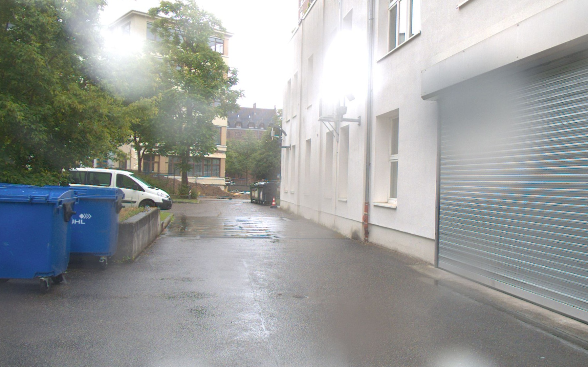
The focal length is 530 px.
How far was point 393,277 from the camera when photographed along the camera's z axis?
925 cm

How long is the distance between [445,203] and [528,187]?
2.64 m

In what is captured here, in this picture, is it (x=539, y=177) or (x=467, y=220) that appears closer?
(x=539, y=177)

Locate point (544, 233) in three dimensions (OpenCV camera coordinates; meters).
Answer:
(3.46, 0.66, 7.27)

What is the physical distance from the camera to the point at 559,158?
22.7 ft

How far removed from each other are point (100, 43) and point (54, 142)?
2857 millimetres

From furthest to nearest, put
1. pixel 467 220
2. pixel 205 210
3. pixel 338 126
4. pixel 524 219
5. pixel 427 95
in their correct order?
pixel 205 210
pixel 338 126
pixel 427 95
pixel 467 220
pixel 524 219

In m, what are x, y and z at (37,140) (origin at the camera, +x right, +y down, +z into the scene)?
(-5.53, -0.87, 11.52)

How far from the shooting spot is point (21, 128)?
39.8 ft

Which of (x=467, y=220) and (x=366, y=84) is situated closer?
(x=467, y=220)

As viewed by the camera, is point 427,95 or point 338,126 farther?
point 338,126

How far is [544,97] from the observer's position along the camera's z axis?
7.27m

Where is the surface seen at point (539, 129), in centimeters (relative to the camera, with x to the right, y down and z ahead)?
(346, -72, 739)

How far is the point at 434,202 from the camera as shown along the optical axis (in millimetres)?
10700

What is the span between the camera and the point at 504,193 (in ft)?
27.2

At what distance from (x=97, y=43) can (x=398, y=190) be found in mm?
7927

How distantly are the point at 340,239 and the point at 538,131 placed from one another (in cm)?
871

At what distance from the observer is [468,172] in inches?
363

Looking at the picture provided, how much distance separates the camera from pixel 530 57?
703 centimetres

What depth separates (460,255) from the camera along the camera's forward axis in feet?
31.4

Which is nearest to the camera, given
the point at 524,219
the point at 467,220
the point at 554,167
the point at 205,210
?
the point at 554,167

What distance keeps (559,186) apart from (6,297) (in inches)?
288

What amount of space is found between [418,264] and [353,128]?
6.32 m
